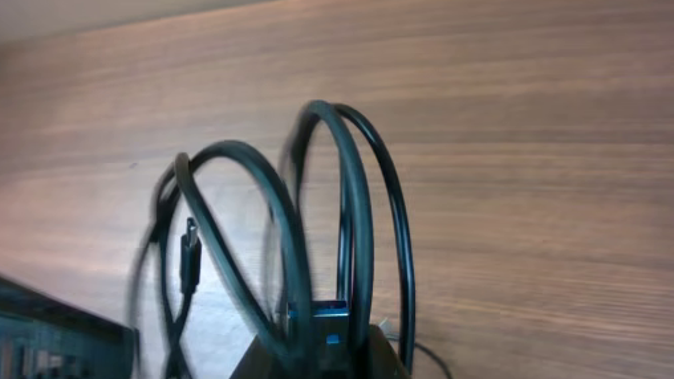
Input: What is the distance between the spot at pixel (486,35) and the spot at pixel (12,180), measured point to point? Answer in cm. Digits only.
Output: 59.4
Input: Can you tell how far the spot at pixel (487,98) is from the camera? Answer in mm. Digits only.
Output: 392
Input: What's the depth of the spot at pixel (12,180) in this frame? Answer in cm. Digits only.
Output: 54.0
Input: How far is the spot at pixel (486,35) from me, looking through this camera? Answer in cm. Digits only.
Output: 42.7
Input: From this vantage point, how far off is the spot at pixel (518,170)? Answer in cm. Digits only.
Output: 35.1
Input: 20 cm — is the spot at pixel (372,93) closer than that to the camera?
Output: no
